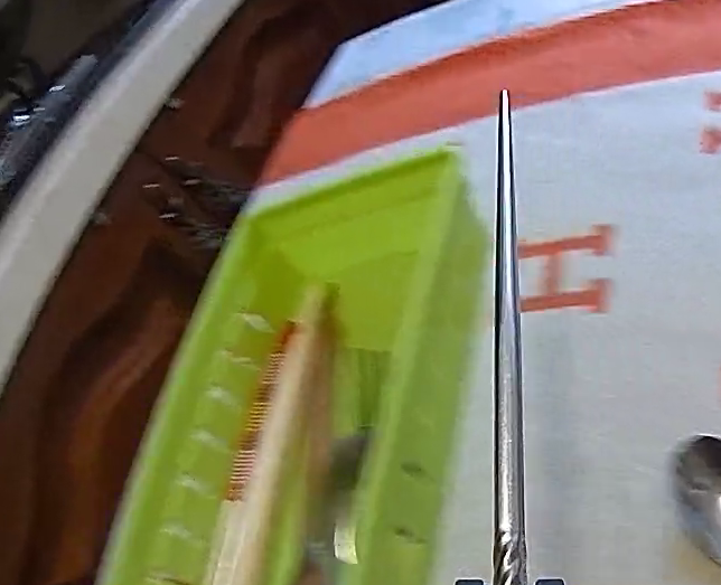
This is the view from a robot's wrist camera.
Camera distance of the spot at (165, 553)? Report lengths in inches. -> 9.8 in
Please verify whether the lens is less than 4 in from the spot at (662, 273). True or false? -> False
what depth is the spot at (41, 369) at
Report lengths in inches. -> 17.0 in
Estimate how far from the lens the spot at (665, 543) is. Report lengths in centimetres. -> 17.0 cm
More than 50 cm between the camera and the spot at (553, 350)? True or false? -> False
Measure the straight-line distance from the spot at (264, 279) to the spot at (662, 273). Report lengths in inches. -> 7.1 in
